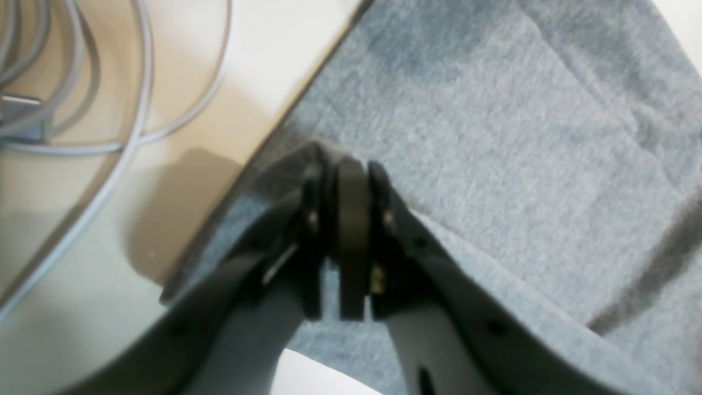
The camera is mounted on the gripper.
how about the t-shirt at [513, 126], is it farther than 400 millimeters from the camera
Nope
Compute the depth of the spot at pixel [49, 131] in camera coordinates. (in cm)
About 16.0 centimeters.
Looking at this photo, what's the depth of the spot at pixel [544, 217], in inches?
I'd say 10.5 inches.
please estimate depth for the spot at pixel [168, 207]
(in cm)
It's about 18.5 centimeters away.
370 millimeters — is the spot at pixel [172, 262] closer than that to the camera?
Yep
